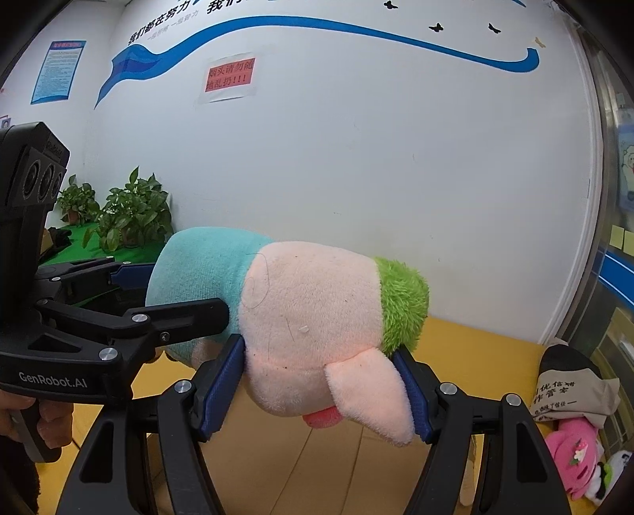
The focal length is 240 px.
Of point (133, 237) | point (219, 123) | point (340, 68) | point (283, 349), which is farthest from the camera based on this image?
point (133, 237)

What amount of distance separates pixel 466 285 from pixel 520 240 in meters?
0.237

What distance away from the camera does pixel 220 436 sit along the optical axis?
0.300m

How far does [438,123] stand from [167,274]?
730mm

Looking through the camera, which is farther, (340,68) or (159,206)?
(159,206)

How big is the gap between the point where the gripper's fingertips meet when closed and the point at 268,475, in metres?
0.287

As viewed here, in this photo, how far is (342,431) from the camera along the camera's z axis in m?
0.346

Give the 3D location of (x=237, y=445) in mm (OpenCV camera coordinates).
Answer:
(-118, 260, 293)

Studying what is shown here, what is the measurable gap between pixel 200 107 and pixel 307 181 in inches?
22.89

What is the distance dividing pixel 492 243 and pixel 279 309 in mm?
747

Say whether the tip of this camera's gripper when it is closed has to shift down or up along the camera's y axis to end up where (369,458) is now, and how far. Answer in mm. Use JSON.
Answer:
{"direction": "down", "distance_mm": 250}

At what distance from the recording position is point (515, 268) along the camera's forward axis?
22.72 inches

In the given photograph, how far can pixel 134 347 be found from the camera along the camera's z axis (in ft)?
0.208

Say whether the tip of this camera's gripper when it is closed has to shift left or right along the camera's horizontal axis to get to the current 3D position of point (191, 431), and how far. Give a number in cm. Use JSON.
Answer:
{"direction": "left", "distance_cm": 3.6}

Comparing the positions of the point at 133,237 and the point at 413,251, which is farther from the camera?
the point at 133,237

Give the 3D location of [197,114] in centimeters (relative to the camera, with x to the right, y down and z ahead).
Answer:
(-47.3, -65.2, 74.8)

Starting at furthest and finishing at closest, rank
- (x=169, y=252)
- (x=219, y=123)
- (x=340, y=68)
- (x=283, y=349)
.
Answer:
1. (x=219, y=123)
2. (x=340, y=68)
3. (x=169, y=252)
4. (x=283, y=349)

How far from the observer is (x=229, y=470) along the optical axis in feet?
0.820

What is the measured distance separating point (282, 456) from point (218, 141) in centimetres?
95.8

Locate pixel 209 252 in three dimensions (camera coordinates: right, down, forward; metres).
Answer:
(-0.048, -0.010, 0.105)

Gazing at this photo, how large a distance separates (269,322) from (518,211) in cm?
78.7

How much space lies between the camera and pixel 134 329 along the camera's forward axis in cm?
6.8

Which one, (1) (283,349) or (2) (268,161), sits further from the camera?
(2) (268,161)

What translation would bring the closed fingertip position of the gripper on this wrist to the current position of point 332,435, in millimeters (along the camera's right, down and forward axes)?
(28, 226, 207)

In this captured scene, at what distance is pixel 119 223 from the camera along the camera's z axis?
2.431 feet

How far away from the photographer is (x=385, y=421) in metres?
0.068

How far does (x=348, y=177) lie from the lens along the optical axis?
67.5 centimetres
